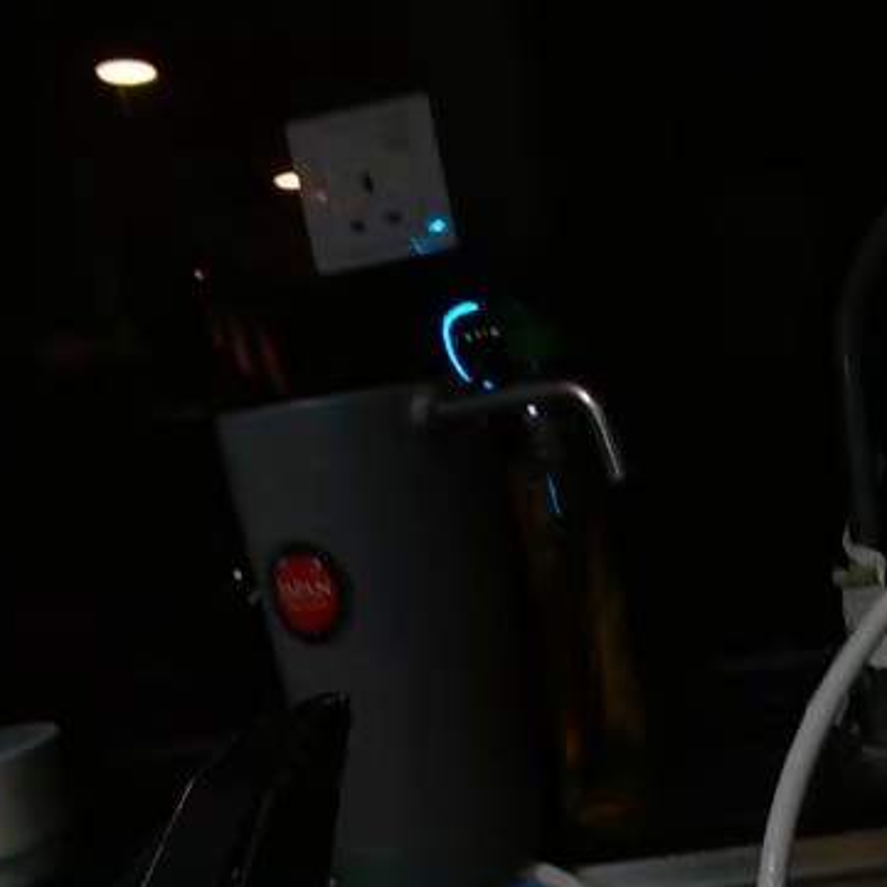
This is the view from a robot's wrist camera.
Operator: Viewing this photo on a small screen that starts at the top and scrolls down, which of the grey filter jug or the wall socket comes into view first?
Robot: the wall socket
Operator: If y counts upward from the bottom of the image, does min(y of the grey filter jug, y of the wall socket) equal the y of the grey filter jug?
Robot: yes
